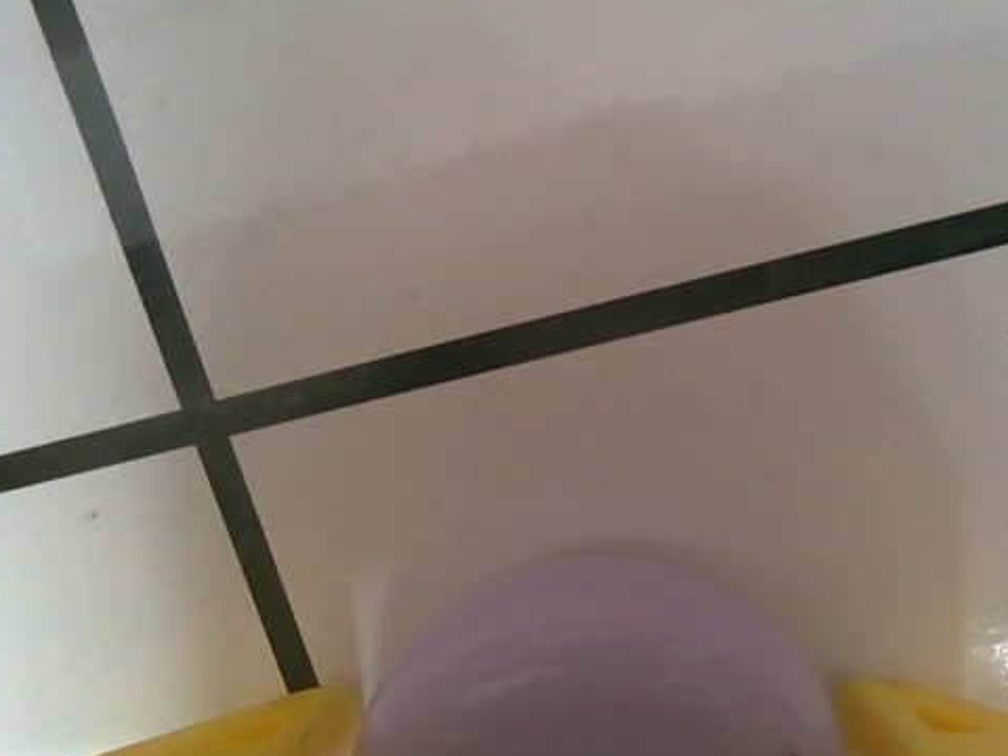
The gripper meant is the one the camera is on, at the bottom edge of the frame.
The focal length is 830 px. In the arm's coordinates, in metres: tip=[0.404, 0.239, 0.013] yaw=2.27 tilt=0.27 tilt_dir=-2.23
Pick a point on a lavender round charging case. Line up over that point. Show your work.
Lavender round charging case: at (599, 740)
Going straight down, the gripper lands at: (597, 728)
Offset right in the image ≈ 0.002 m
Offset up in the image ≈ 0.009 m
Image right, in the arm's axes = (cos(yaw), sin(yaw)) = (cos(2.27), sin(2.27)) = (-0.644, 0.765)
Image up, in the arm's axes = (-sin(yaw), cos(yaw)) = (-0.765, -0.644)
Move = offset right × image right + offset up × image up = 0.002 × (-0.644, 0.765) + 0.009 × (-0.765, -0.644) = (-0.008, -0.004) m
Goal = tip + move = (0.404, 0.239) + (-0.008, -0.004) = (0.396, 0.235) m
Distance to move = √((-0.008)² + (-0.004)²) = 0.009 m
Lined up before moving (within 0.02 m)? 0.009 < 0.02, so yes
